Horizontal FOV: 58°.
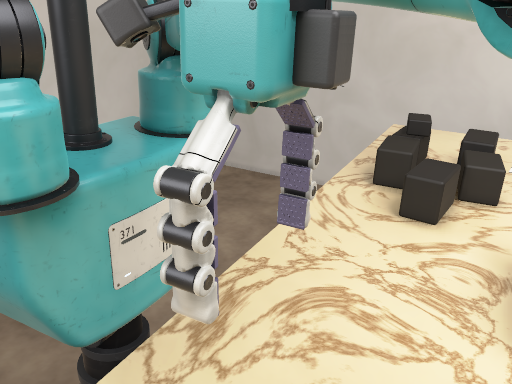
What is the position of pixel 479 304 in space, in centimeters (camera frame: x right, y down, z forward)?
(37.5, 18.9, 77.1)

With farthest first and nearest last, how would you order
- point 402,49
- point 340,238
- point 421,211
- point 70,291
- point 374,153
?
1. point 402,49
2. point 374,153
3. point 421,211
4. point 340,238
5. point 70,291

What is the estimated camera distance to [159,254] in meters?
0.721

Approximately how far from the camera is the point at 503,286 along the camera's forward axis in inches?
32.48

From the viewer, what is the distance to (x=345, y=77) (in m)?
0.235

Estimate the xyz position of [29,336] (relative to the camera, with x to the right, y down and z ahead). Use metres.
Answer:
(-0.849, 0.542, 1.724)

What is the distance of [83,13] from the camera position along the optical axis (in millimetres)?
637

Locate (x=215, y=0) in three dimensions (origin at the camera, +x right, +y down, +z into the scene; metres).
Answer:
(-0.018, -0.085, 0.205)

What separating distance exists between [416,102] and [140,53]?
5.658ft

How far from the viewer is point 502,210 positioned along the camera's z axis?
115.0cm

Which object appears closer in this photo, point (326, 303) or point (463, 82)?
point (326, 303)

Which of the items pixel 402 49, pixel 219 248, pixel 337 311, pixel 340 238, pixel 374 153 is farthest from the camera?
pixel 402 49

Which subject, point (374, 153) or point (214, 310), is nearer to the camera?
point (214, 310)

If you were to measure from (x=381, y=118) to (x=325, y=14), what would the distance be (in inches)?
114.30

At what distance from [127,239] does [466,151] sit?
100.6 centimetres

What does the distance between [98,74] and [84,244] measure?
2.184m

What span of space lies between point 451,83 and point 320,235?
214.0 cm

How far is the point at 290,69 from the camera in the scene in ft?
0.735

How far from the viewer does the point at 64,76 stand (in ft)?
2.140

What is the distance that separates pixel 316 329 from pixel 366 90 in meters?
2.507

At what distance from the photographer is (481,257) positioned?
92.2 centimetres

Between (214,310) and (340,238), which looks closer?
(214,310)

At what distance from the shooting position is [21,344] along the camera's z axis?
1.682 metres
